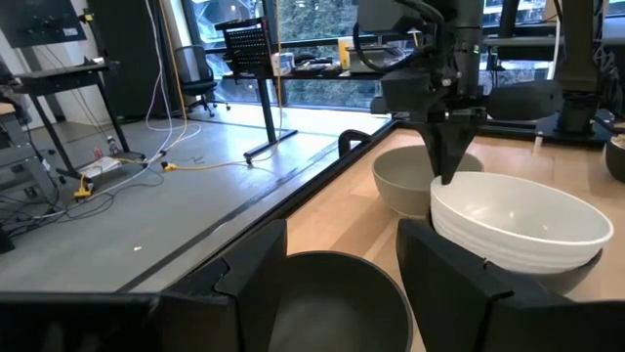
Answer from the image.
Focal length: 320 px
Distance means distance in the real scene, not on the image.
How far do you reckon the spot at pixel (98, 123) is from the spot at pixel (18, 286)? about 289 centimeters
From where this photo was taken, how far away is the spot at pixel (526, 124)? about 70 centimeters
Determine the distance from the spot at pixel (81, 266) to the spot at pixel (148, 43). about 295 centimeters
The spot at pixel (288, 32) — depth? about 370 centimeters
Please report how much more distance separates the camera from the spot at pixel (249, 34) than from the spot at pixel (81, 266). about 47 centimeters
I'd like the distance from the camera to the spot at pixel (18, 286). about 168 centimeters
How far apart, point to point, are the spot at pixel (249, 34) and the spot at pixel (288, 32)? about 162 centimeters
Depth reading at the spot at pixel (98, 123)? about 398 centimeters
